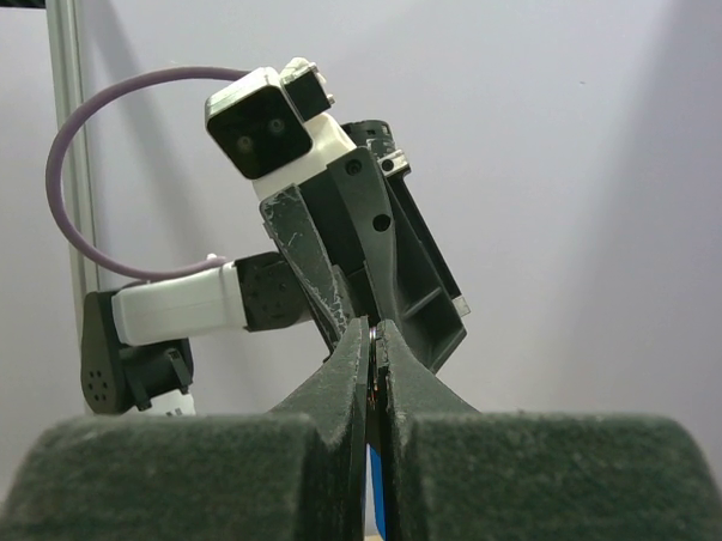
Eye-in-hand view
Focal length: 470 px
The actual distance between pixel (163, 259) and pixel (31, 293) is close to 231 millimeters.
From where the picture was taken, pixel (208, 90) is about 667 millimeters away.
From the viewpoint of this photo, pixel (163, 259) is 700 millimeters away.
